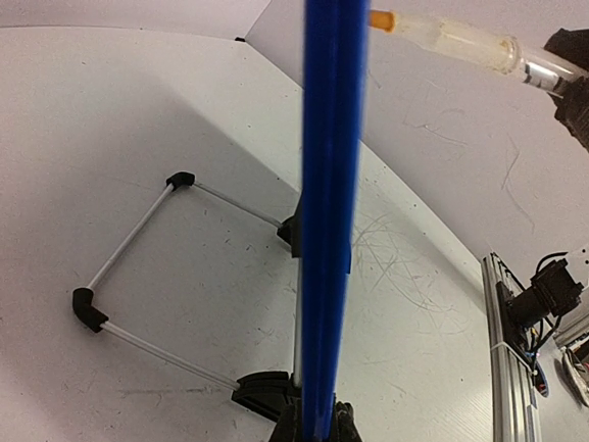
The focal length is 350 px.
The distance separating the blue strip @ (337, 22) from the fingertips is 9.8cm.
